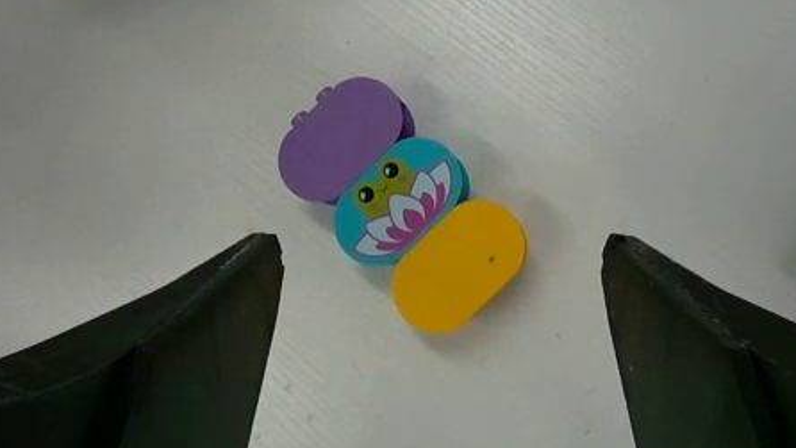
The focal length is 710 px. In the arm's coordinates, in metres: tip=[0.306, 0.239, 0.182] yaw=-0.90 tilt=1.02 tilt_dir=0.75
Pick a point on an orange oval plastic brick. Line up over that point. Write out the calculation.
Orange oval plastic brick: pixel (473, 250)
Going straight down, the gripper lands at: (490, 258)
Offset right in the picture ≈ -0.008 m
Offset up in the picture ≈ 0.003 m
Picture right, in the arm's axes = (cos(yaw), sin(yaw)) = (cos(-0.90), sin(-0.90)) = (0.622, -0.783)
Picture up, in the arm's axes = (-sin(yaw), cos(yaw)) = (0.783, 0.622)
Move = offset right × picture right + offset up × picture up = -0.008 × (0.622, -0.783) + 0.003 × (0.783, 0.622) = (-0.003, 0.008) m
New position = tip + move = (0.306, 0.239) + (-0.003, 0.008) = (0.303, 0.247) m
Distance to move = √((-0.003)² + 0.008²) = 0.009 m
Already lined up (within 0.02 m)? 0.009 < 0.02, so yes
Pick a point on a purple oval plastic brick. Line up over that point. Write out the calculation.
Purple oval plastic brick: pixel (359, 118)
Going straight down, the gripper lands at: (490, 258)
Offset right in the picture ≈ -0.057 m
Offset up in the picture ≈ 0.060 m
Picture right, in the arm's axes = (cos(yaw), sin(yaw)) = (cos(-0.90), sin(-0.90)) = (0.622, -0.783)
Picture up, in the arm's axes = (-sin(yaw), cos(yaw)) = (0.783, 0.622)
Move = offset right × picture right + offset up × picture up = -0.057 × (0.622, -0.783) + 0.060 × (0.783, 0.622) = (0.012, 0.082) m
New position = tip + move = (0.306, 0.239) + (0.012, 0.082) = (0.318, 0.321) m
Distance to move = √(0.012² + 0.082²) = 0.083 m
Already lined up (within 0.02 m)? 0.083 ≥ 0.02, so no
